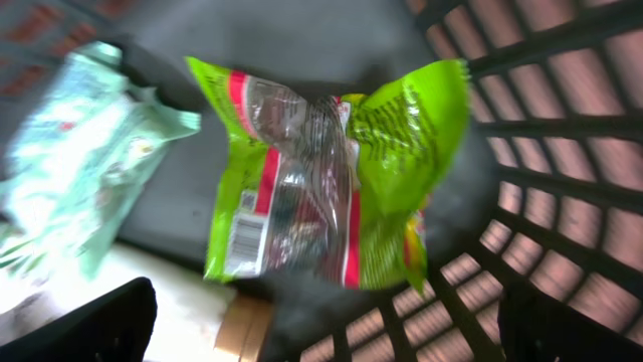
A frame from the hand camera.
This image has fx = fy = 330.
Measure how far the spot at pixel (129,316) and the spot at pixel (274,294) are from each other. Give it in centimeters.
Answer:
Approximately 17.3 cm.
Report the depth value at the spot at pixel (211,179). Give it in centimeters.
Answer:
I'd say 22.5 cm.
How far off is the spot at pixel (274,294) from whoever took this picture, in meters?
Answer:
Close to 0.242 m.
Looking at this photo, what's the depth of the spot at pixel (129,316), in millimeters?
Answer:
77 mm from the camera.
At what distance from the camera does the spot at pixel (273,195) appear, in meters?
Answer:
I'd say 0.188 m.
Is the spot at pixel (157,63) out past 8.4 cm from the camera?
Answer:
Yes.
